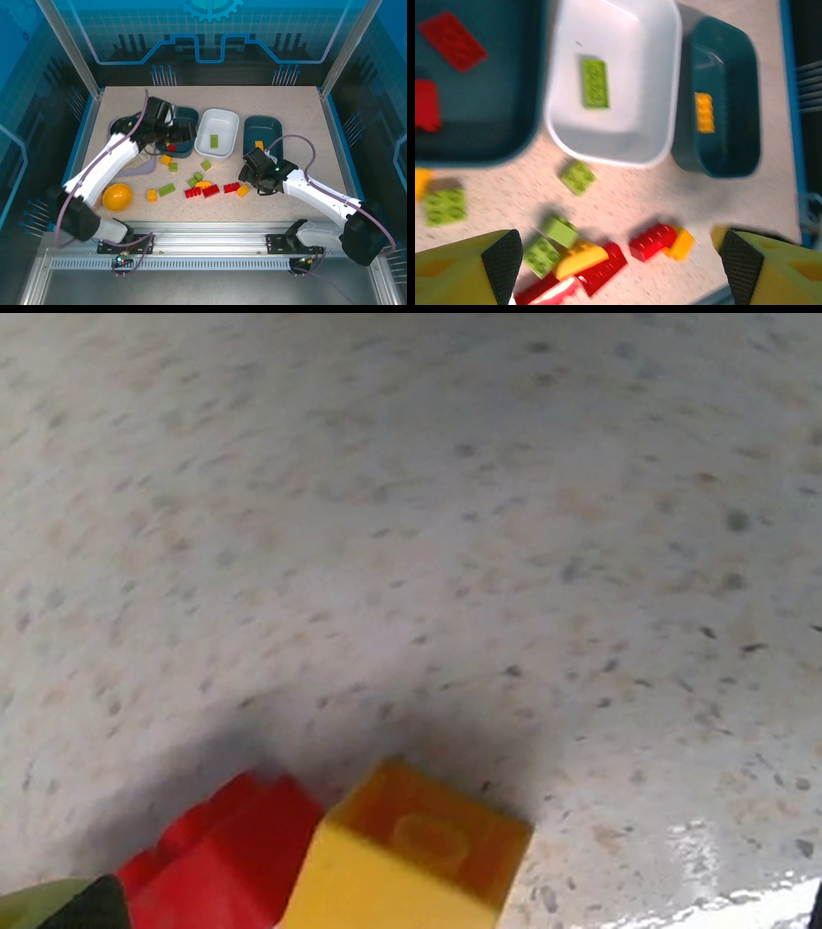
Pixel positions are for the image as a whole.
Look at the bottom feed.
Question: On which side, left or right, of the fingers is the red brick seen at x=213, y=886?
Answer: left

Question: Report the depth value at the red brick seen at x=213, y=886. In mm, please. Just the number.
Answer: 148

